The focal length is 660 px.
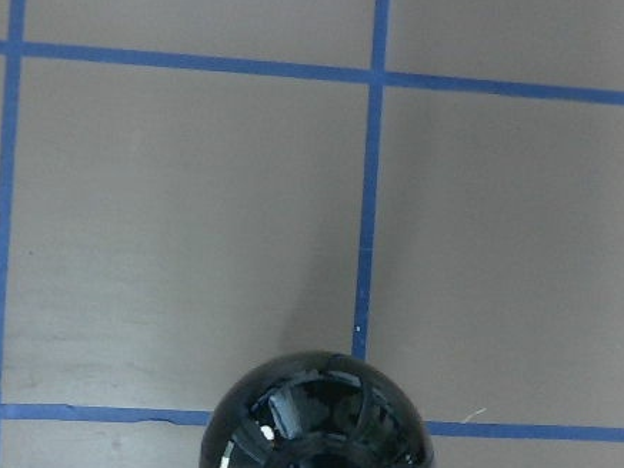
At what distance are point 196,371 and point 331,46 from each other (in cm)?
24.0

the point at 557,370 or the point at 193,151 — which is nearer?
the point at 193,151

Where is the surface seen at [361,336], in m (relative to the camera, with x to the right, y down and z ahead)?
(0.034, 0.071, 0.457)

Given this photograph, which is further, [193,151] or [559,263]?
[559,263]

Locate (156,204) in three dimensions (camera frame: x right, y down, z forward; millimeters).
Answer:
(-105, -20, 441)

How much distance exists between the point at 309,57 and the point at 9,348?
281mm

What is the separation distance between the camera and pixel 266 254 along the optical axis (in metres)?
0.450

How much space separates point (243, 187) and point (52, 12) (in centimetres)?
17.0

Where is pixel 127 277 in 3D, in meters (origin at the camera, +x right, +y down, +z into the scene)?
(-0.124, 0.029, 0.437)

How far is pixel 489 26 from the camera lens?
0.474 metres

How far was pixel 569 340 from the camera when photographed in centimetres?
47.6

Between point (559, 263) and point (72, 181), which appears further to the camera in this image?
point (559, 263)

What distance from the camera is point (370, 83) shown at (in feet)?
1.516

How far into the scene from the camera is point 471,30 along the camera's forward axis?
47.2 centimetres

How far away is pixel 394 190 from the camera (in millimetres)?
462

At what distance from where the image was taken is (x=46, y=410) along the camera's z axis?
428mm

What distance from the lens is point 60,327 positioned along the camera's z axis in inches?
16.96

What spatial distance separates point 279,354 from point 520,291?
17.6cm

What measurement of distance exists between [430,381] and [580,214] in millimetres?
159

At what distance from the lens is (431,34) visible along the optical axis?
1.536 ft

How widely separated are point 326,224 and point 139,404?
0.579ft
